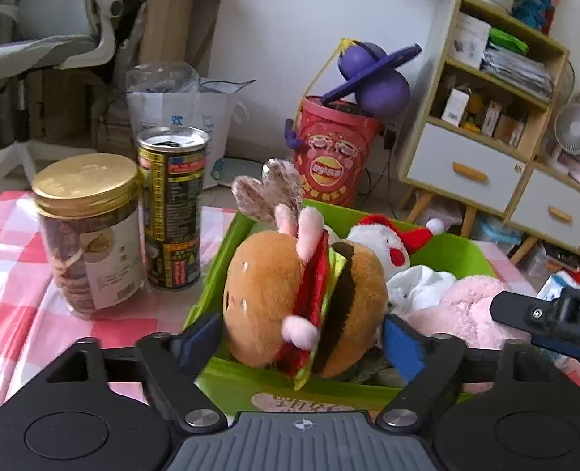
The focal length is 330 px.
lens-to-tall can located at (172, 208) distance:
9.3 inches.
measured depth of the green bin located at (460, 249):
12.9 inches.
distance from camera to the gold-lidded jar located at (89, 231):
7.6 inches.
